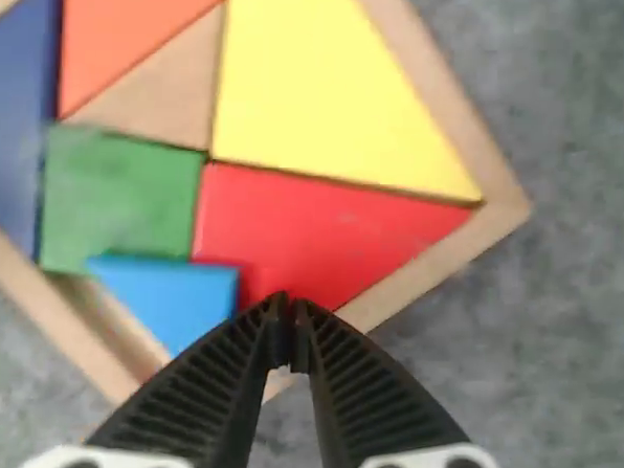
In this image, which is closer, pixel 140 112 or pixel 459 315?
pixel 140 112

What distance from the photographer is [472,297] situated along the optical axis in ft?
0.45

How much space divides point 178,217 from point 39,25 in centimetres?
5.4

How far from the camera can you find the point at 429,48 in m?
0.11

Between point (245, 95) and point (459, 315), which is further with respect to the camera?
point (459, 315)

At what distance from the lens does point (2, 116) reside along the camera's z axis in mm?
113

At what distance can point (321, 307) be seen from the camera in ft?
0.38

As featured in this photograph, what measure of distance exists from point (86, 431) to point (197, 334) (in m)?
0.05

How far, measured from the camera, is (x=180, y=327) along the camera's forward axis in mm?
120

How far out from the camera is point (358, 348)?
0.340 ft

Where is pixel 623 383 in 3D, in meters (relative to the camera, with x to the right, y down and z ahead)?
(0.094, 0.045, 0.145)

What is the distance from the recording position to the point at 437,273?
4.91 inches

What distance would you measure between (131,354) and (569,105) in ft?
0.44

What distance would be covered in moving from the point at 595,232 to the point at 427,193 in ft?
0.17

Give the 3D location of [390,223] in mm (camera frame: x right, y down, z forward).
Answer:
(20, -3, 121)

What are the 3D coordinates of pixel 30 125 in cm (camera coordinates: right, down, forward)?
(-6.7, -2.6, 11.3)

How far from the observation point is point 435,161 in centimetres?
11.9

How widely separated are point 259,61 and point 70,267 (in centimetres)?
7.0

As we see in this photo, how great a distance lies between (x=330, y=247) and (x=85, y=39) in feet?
0.25

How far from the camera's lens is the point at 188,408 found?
88mm
